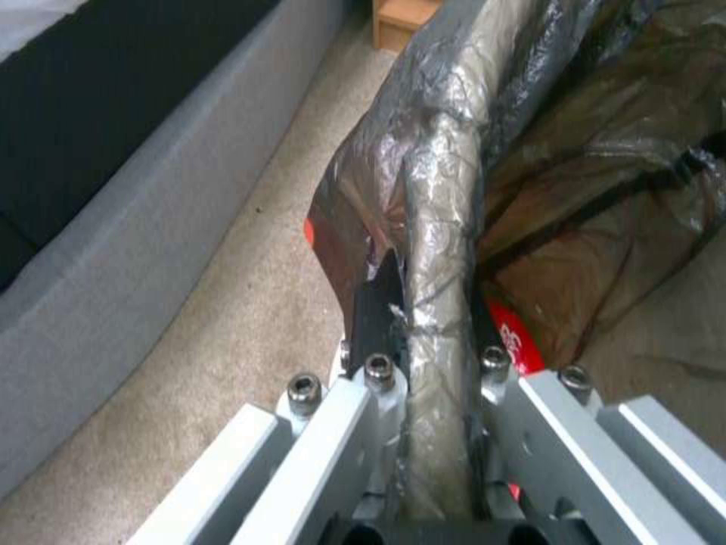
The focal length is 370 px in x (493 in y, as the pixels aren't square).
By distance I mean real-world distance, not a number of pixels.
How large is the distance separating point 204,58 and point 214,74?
0.112 ft

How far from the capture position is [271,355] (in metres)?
0.549

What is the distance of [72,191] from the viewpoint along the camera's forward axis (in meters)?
0.383

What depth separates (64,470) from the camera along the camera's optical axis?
0.488 metres

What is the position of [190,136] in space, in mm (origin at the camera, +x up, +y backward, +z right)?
(144, -498, -233)

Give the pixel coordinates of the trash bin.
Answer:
(446, 190)

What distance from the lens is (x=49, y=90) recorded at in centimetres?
33.6

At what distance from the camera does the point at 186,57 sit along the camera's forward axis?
0.471m

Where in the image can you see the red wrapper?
(514,341)

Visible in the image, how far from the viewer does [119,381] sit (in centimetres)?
52.4

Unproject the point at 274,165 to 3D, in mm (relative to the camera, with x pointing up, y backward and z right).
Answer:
(165, -719, -170)

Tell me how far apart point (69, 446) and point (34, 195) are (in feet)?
0.950

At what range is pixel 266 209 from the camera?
673 mm

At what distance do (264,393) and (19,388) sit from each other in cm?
26.9

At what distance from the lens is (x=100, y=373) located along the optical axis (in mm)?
488

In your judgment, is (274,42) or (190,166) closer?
(190,166)

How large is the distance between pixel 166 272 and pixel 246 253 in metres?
0.135

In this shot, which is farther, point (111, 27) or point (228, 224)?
point (228, 224)

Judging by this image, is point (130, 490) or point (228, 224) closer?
point (130, 490)
